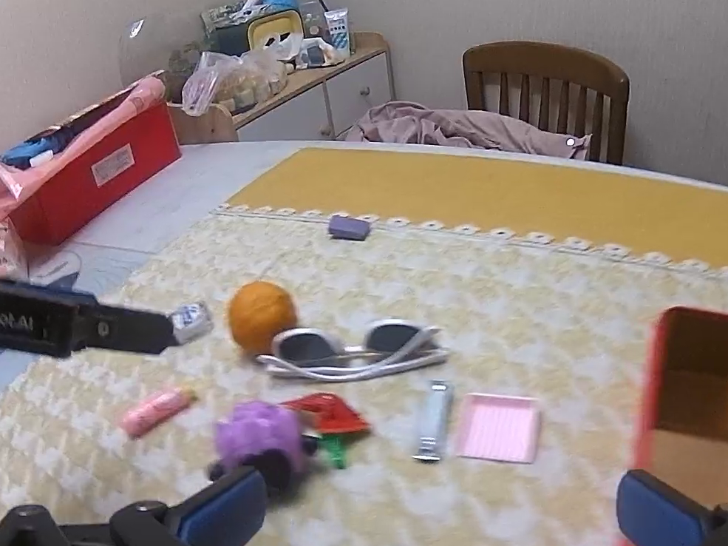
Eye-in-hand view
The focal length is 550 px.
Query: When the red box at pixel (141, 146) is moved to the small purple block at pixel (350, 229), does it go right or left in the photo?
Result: right
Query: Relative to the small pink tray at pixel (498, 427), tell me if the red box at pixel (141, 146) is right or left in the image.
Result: left
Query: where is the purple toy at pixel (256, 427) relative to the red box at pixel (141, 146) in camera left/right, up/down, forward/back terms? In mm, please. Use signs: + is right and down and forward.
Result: [372, 358, -447]
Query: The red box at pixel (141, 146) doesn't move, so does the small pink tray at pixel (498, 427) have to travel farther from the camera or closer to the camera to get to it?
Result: farther
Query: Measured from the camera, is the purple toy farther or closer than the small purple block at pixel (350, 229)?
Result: closer
